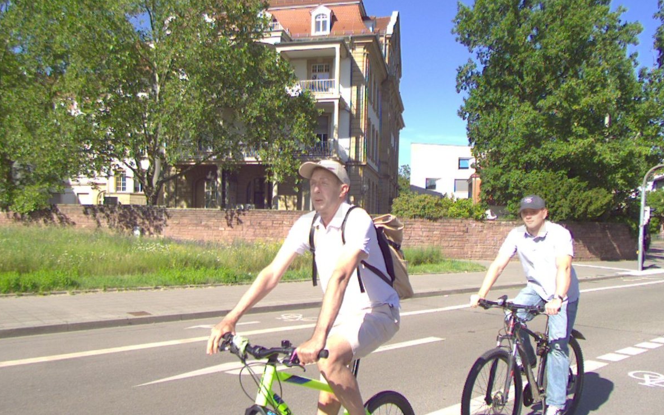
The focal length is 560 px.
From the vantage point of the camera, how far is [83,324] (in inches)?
332

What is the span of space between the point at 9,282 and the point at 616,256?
35703 millimetres

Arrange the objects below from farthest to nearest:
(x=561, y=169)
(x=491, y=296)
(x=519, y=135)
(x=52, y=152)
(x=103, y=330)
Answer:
(x=519, y=135)
(x=561, y=169)
(x=52, y=152)
(x=103, y=330)
(x=491, y=296)

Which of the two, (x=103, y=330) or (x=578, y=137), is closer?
(x=103, y=330)

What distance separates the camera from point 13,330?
7682 mm

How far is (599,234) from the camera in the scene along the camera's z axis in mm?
35337

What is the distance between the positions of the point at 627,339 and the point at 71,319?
866 cm

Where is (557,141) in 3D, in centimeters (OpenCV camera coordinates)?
(1299, -360, 3376)

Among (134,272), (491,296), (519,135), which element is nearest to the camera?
(491,296)

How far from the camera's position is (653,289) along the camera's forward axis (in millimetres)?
17725

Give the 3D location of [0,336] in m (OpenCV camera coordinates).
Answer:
(-4.78, 1.78, 7.56)

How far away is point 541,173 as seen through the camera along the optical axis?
34687 millimetres

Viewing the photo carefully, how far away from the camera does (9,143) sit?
29260 mm

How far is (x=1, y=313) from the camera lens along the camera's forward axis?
28.1 feet

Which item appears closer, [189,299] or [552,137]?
[189,299]

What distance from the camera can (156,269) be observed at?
14229 mm

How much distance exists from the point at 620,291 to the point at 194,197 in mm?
34754

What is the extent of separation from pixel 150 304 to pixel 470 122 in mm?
34478

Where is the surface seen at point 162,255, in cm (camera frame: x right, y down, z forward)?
(-460, 125, 1466)

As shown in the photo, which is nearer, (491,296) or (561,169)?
(491,296)

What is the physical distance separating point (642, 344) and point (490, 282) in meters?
5.25

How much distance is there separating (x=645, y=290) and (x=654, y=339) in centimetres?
940

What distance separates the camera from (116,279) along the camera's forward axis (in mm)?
12196
